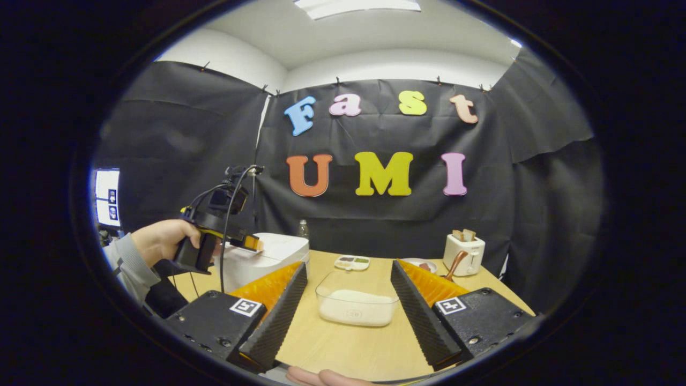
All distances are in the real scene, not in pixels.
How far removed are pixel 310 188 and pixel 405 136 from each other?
28.40 inches

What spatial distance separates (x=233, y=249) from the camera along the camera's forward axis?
14.85 inches

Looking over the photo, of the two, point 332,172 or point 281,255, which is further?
point 332,172

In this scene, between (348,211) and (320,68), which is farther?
(320,68)

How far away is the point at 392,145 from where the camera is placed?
1.006m

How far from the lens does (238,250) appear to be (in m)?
0.382

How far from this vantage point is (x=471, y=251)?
501mm

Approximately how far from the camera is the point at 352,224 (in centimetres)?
107.5

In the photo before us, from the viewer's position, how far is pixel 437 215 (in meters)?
0.976

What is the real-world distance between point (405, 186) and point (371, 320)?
34.41 inches

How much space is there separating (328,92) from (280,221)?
1159 mm

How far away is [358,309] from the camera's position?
0.308 metres

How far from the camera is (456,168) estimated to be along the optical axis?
36.70 inches

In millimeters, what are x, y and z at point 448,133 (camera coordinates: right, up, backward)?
(686, 468, -918)

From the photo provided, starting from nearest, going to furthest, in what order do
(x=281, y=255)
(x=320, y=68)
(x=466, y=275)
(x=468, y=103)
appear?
(x=281, y=255), (x=466, y=275), (x=468, y=103), (x=320, y=68)

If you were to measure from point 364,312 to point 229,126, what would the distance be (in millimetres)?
1370

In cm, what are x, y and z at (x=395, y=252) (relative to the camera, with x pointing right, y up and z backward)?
(32.4, -41.6, -102.4)
